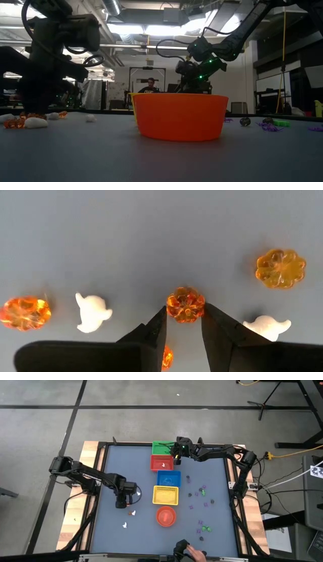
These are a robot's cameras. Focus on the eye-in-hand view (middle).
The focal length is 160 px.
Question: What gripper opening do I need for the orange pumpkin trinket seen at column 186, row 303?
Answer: 2 cm

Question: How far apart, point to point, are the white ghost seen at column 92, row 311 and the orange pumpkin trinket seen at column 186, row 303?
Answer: 6 cm

